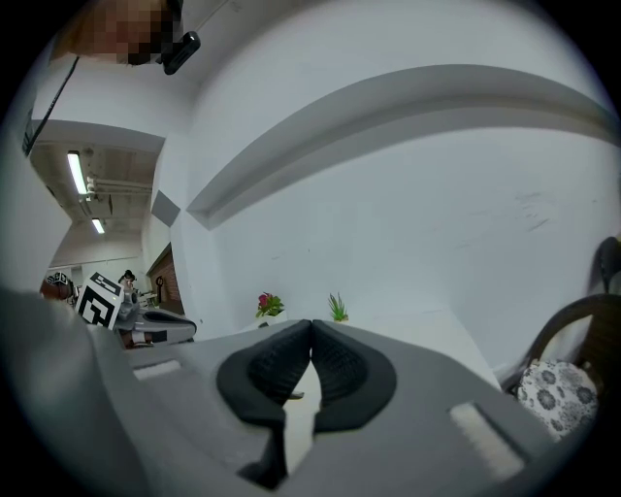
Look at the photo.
> Where along the depth axis is point [217, 173], counting from the camera (millimeters)?
578 mm or so.
> Where along the depth axis is point [272, 170], counting from the camera (millimeters)?
629 mm or so.
> Where along the depth axis is point [415, 252], counting from the camera (millimeters)?
405 mm or so.
> Where along the depth axis is point [280, 170], counting from the camera (millimeters)?
606 mm or so.
> Where along the depth axis is point [323, 127], counting from the camera (millimeters)?
466 mm or so.
> Where along the depth axis is point [222, 325], counting from the camera (millimeters)?
864 mm or so.
> Compute the norm of the vector from point [222, 325] to point [272, 170]. Measure in millimeters.
Roughly 1039 mm.
> how far apart point [323, 127] and point [415, 252]
Measure in millimeters.
roughly 554 mm
